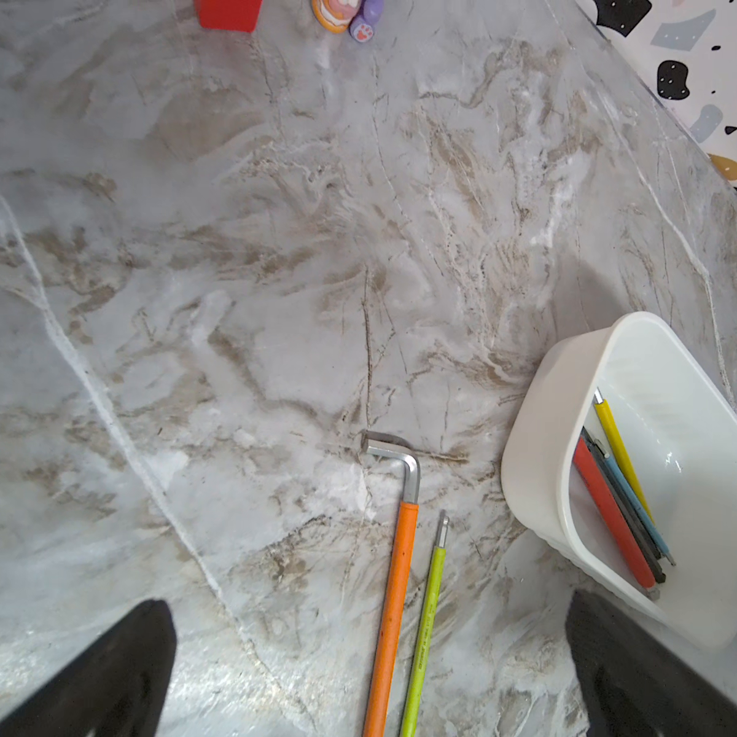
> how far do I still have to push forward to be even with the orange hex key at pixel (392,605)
Approximately 10.1 centimeters.
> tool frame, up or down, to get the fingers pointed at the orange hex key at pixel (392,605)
The gripper should go down.
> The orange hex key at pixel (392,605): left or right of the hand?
Right, I think.
